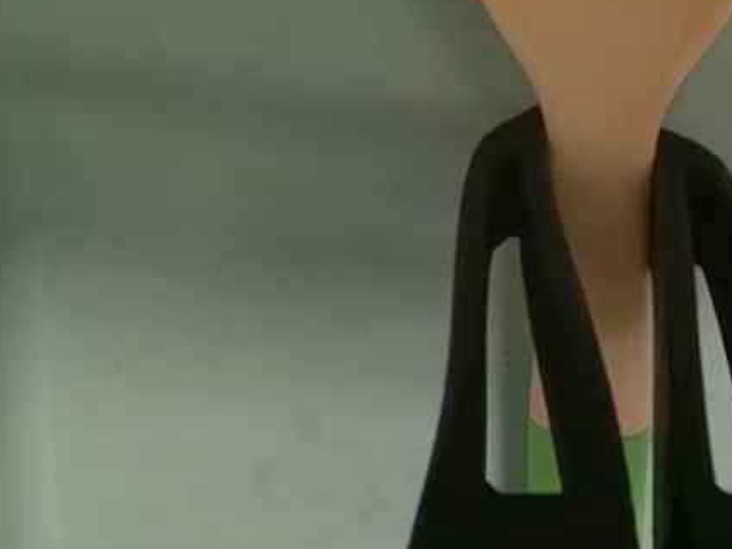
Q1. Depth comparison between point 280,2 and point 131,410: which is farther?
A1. Looks like point 131,410.

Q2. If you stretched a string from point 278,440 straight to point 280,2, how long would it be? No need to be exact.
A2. About 58 millimeters apart.

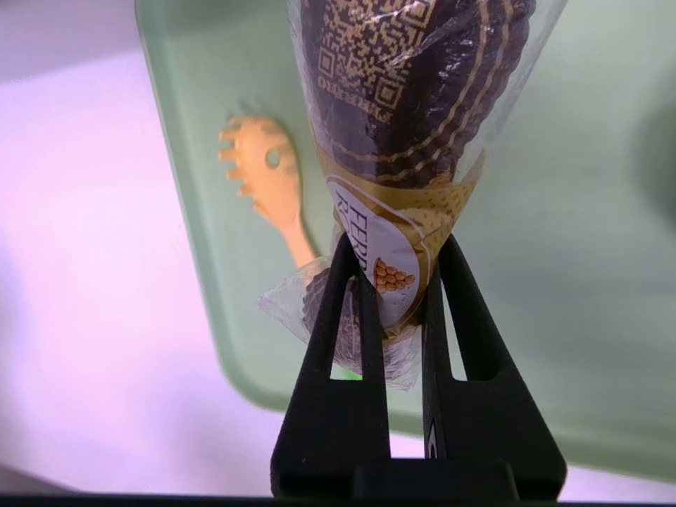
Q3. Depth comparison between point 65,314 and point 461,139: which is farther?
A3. Looks like point 65,314.

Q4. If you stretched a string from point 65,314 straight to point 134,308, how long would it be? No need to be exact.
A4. About 88 millimeters apart.

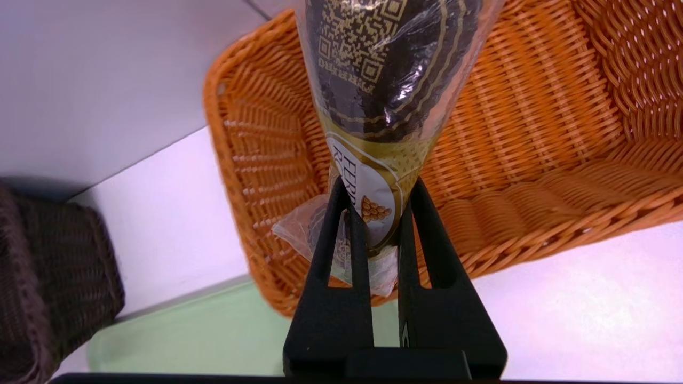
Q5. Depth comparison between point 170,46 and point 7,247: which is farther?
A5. Looks like point 7,247.

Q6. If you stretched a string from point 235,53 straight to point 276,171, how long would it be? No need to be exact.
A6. About 94 millimeters apart.

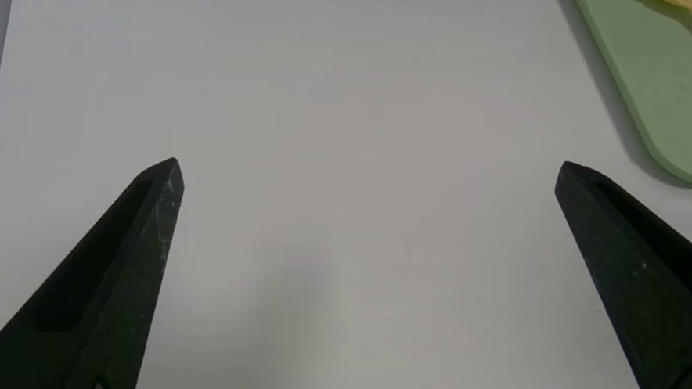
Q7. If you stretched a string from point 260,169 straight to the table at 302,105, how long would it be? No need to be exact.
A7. About 54 millimeters apart.

